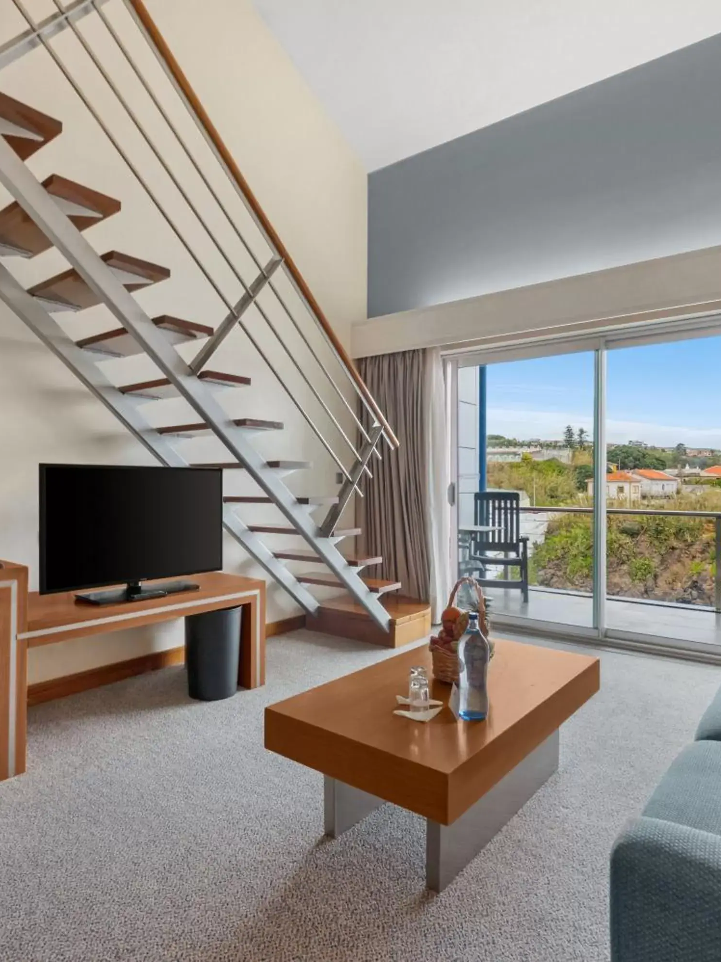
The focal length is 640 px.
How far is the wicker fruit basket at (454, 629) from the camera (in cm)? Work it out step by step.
Edge pixels: (481, 587), (439, 682)
Physical size ≈ 34.5 cm
Size in pixels = sqrt((481 - 439)^2 + (682 - 587)^2) = 104 px
Distance = focal length * physical size / size in pixels = 640 * 34.5 / 104 = 212.3 cm
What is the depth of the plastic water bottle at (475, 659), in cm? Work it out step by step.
Edge pixels: (475, 611), (470, 721)
Physical size ≈ 31.4 cm
Size in pixels = sqrt((475 - 470)^2 + (721 - 611)^2) = 110 px
Distance = focal length * physical size / size in pixels = 640 * 31.4 / 110 = 182.7 cm
